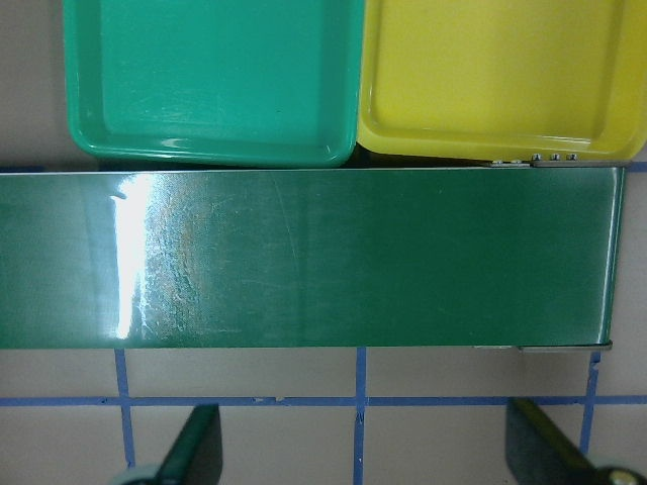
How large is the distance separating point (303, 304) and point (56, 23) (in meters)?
0.33

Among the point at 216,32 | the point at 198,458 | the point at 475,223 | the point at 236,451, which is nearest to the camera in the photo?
the point at 198,458

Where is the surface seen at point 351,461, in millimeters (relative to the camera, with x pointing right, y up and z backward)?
(27, -233, -501)

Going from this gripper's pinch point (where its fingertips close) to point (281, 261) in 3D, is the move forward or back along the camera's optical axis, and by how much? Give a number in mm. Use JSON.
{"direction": "forward", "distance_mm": 225}

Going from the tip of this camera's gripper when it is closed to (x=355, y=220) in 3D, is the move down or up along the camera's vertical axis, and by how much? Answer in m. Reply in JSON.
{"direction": "up", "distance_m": 0.075}

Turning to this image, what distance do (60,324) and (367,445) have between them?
1.054 feet

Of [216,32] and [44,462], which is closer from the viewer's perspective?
[216,32]

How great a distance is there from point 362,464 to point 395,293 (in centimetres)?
22.6

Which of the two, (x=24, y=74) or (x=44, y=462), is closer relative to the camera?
(x=24, y=74)

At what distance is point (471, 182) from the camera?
37.1 centimetres

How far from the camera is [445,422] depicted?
49.2cm

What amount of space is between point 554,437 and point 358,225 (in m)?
0.27

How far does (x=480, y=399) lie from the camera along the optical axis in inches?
19.14

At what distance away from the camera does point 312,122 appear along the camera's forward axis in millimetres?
425

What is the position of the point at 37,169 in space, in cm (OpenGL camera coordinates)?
(-27.0, 6.9, -44.0)

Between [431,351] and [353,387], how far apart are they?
3.47 inches

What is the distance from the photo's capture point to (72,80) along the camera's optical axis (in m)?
0.40

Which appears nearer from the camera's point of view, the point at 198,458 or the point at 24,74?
the point at 198,458

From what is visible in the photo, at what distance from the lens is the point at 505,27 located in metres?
0.41

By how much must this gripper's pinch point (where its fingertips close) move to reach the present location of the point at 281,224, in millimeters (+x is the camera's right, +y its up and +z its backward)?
(-47, 72, -219)

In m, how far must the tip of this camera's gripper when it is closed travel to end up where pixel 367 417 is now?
0.35

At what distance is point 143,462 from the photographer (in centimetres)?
50.3

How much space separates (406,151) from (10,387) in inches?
18.34

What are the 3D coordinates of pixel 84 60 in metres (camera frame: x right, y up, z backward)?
(-0.207, 0.157, -0.403)

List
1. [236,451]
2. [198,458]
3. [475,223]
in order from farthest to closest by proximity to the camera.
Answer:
[236,451] → [475,223] → [198,458]

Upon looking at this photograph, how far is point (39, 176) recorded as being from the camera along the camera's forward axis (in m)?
0.37

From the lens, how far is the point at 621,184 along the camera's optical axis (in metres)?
0.37
